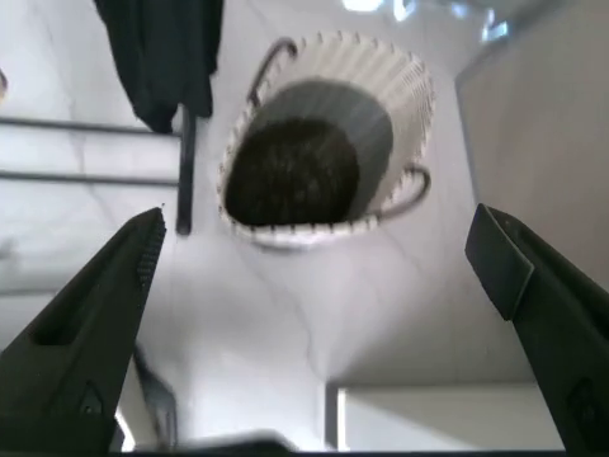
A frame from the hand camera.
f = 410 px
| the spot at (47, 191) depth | 38.7 inches |
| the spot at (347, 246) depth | 46.9 inches |
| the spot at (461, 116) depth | 55.7 inches |
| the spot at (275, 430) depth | 40.6 inches |
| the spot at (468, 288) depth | 50.5 inches |
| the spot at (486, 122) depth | 52.2 inches |
